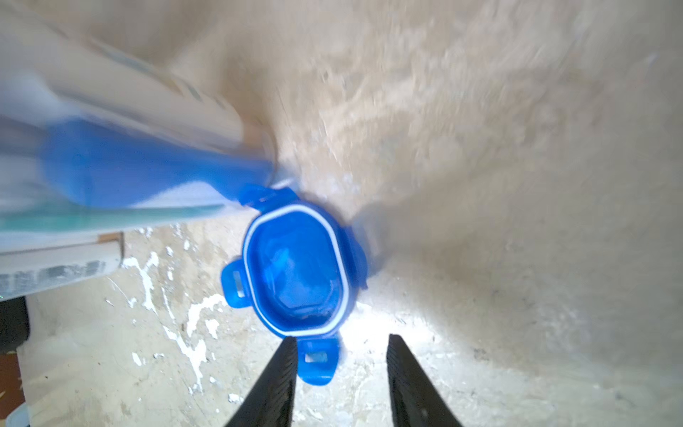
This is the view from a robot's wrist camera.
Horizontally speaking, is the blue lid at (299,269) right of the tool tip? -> nope
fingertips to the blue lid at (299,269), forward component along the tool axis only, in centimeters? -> around 6 cm
